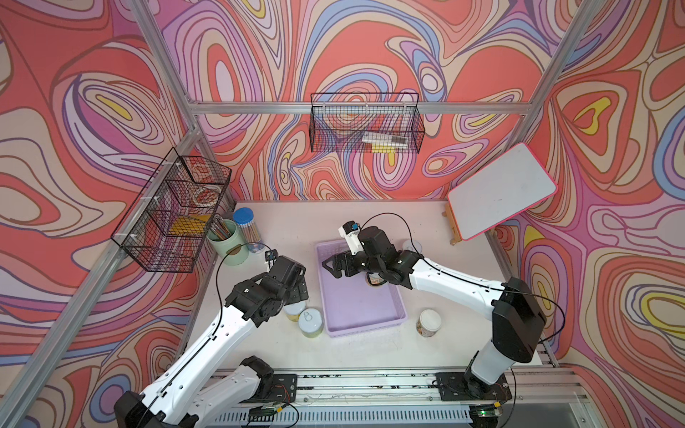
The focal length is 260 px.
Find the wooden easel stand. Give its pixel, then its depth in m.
(457, 237), 1.035 m
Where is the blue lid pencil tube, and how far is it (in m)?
(243, 216), 0.908 m
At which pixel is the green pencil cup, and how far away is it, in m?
(224, 237), 0.939 m
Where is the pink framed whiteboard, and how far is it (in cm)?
(478, 204), 110.3 cm
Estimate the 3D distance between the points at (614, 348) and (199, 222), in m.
1.12
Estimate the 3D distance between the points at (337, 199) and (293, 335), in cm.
64.8
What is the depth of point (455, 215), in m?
1.11
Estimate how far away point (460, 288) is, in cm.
51.9
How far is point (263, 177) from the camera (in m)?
1.16
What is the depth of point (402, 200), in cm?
123.7
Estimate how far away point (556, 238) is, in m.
0.83
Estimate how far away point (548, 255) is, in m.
0.86
